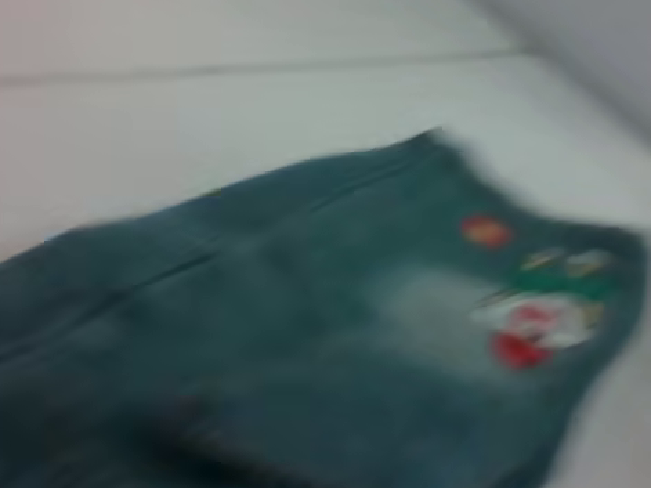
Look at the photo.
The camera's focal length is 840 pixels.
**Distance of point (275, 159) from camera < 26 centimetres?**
no

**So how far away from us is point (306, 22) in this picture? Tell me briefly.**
The camera is separated from point (306, 22) by 65 centimetres.

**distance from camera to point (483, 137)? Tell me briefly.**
In camera coordinates, point (483, 137) has a depth of 65 centimetres.

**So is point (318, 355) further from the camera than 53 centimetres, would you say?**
no

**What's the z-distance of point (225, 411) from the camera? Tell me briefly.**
The range from the camera to point (225, 411) is 32 centimetres.

